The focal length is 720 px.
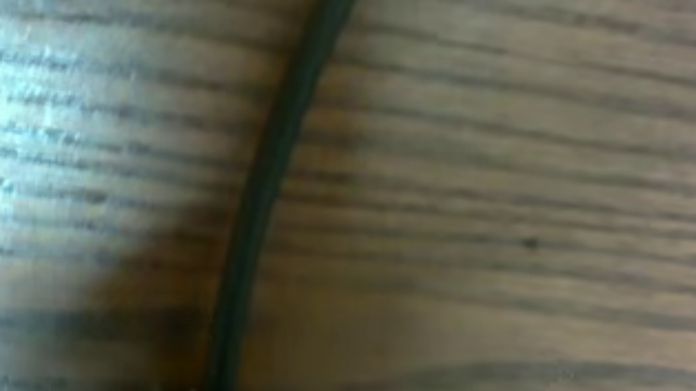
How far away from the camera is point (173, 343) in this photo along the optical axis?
0.311 feet

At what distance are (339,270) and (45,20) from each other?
0.162 ft

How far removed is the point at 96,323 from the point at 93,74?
33 millimetres

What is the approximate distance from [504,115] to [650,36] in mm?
21

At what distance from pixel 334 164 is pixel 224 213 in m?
0.016

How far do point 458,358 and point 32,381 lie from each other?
59 millimetres

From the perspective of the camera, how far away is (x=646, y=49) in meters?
0.100

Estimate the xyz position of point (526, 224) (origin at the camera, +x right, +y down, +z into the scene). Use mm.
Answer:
(23, 4, 102)

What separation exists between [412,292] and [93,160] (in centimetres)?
4.6

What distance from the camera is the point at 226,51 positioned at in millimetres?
87

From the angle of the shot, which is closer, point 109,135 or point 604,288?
point 109,135

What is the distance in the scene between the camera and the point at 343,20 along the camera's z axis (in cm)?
8.9

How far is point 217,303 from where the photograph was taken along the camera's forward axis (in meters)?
0.094

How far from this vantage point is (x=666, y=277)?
10.9 centimetres

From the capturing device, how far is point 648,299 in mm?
109

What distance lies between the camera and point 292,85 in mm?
89

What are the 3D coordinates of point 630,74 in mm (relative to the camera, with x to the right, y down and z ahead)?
(36, -16, 100)

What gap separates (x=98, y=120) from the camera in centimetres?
8.5

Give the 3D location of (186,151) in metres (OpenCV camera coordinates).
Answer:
(-0.021, -0.006, 0.089)
